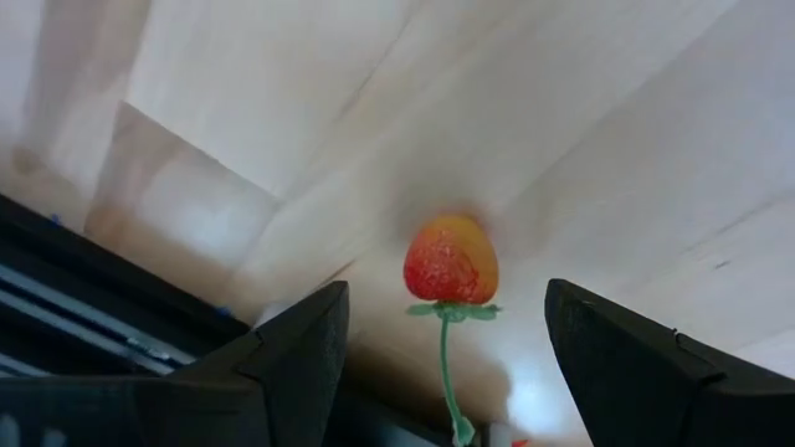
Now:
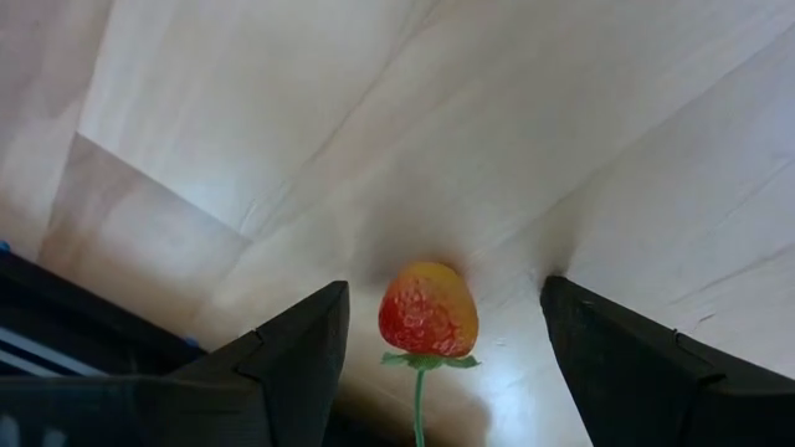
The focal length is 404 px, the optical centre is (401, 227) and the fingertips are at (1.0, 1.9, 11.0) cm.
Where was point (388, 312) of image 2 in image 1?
[413, 263]
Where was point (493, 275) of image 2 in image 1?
[510, 226]
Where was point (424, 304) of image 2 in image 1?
[447, 252]
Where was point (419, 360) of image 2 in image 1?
[443, 310]
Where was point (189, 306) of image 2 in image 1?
[222, 274]
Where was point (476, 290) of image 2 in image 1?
[494, 242]
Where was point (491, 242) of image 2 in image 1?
[506, 195]
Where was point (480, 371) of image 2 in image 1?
[501, 331]
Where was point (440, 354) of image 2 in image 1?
[463, 299]
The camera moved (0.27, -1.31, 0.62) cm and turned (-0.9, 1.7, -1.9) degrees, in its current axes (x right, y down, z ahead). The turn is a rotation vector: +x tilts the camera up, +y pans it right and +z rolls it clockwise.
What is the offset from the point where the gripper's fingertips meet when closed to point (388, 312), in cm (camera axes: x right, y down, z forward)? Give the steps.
In image 1: (413, 263)
Lens distortion: small
Without the rotation = (413, 263) rotated by (0.9, -1.7, 1.9) degrees = (400, 257)
Disparity in y = 257 − 312 = -55 px
Pixels from centre = 257 − 227 = 30 px
Depth = (focal length × move down − pixels from centre × move ahead) / disparity = (404 × (-1.31) − 30 × 0.62) / (-55) = (-529.24 − 18.6) / (-55) = -547.84 / (-55) = 10.0 cm
Right of the camera = (x − centre x) × depth / focal length = (388 − 401) × 10.0 / 404 = -0.3 cm
Down from the camera = (y − centre y) × depth / focal length = (312 − 227) × 10.0 / 404 = 2.1 cm
Offset = (right, down, depth) − fingertips = (-0.3, 2.1, 10.0) − (1.0, 1.9, 11.0) = (-1.3, 0.2, -1.0) cm
Between the fingers? yes
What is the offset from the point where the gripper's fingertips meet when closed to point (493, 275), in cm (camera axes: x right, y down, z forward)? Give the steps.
In image 1: (510, 226)
Lens distortion: small
Without the rotation = (510, 226) rotated by (0.9, -1.7, 1.9) degrees = (497, 223)
Disparity in y = 223 − 275 = -52 px
Pixels from centre = 223 − 227 = -4 px
Depth = (focal length × move down − pixels from centre × move ahead) / disparity = (404 × (-1.31) − (-4) × 0.62) / (-52) = (-529.24 − (-2.48)) / (-52) = -526.76 / (-52) = 10.1 cm
Right of the camera = (x − centre x) × depth / focal length = (493 − 401) × 10.1 / 404 = 2.3 cm
Down from the camera = (y − centre y) × depth / focal length = (275 − 227) × 10.1 / 404 = 1.2 cm
Offset = (right, down, depth) − fingertips = (2.3, 1.2, 10.1) − (1.0, 1.9, 11.0) = (1.3, -0.7, -0.9) cm
Between the fingers? yes
